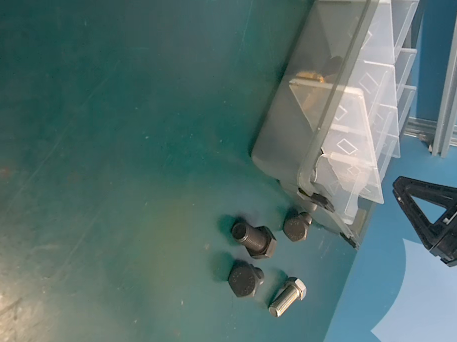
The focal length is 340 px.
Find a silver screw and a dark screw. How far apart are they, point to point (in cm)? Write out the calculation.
Silver screw: pixel (296, 290), depth ≈ 38.2 cm
Dark screw: pixel (245, 276), depth ≈ 27.0 cm
Gap across the image ≈ 8.7 cm
Depth gap = 38.2 - 27.0 = 11.2 cm
Total distance = √(gap across the image² + depth gap²) = √(8.7² + 11.2²) = 14.2 cm
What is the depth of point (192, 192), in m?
0.20
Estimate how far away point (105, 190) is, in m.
0.15
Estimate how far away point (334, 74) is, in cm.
22.3
